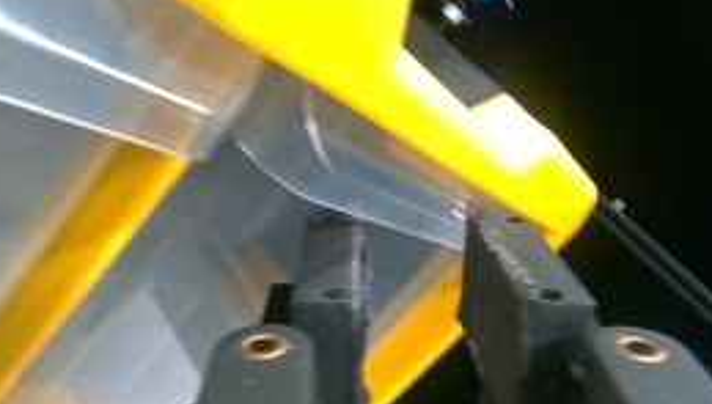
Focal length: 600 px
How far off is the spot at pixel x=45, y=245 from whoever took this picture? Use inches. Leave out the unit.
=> 3.0
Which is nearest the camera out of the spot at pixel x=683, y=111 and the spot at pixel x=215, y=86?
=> spot at pixel x=215, y=86
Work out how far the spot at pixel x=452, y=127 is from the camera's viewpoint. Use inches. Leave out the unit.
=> 3.5
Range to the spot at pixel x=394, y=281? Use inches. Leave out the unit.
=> 6.6
